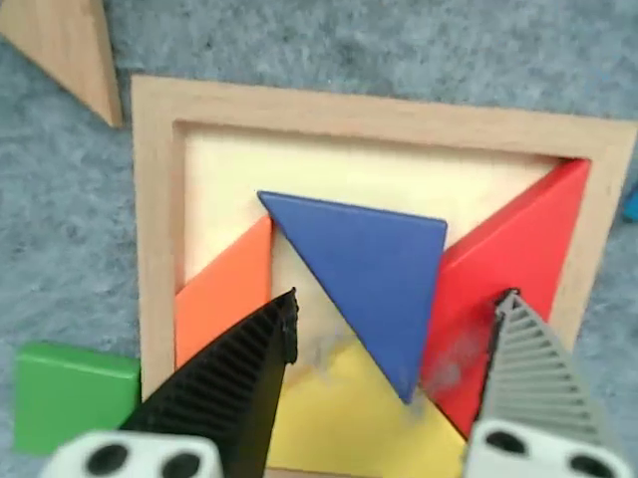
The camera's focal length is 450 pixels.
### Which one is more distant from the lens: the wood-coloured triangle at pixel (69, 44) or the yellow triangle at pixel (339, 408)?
the yellow triangle

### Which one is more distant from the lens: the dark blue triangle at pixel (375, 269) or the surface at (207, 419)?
the dark blue triangle at pixel (375, 269)

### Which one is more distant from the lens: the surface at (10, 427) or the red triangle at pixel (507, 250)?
the surface at (10, 427)

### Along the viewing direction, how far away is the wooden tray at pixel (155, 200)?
approximately 4.5 inches

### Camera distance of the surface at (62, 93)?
approximately 4.5 inches

